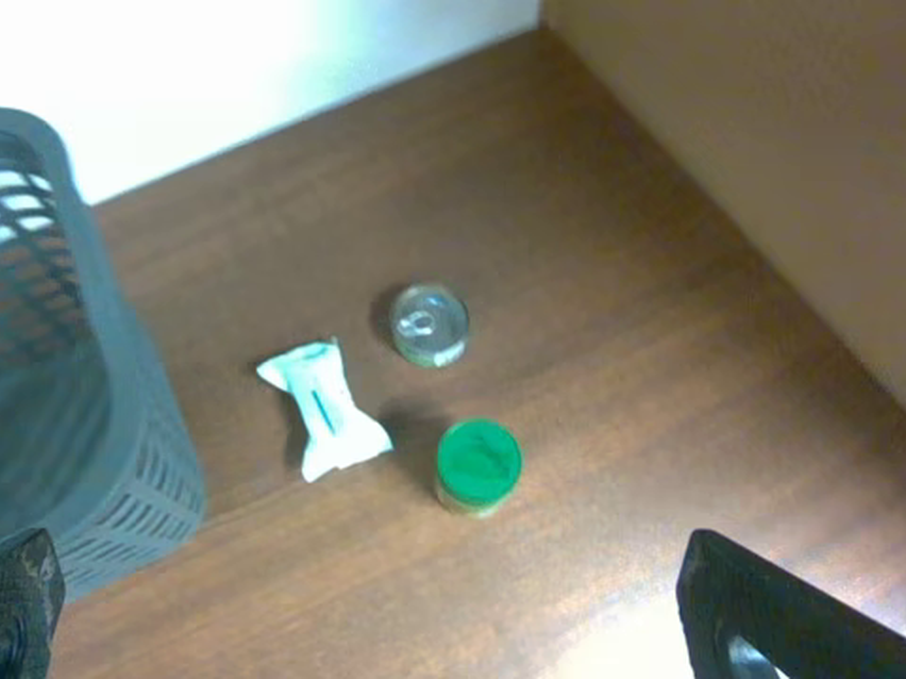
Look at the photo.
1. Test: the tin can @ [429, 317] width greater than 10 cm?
no
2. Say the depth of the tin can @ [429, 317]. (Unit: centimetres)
59.1 cm.
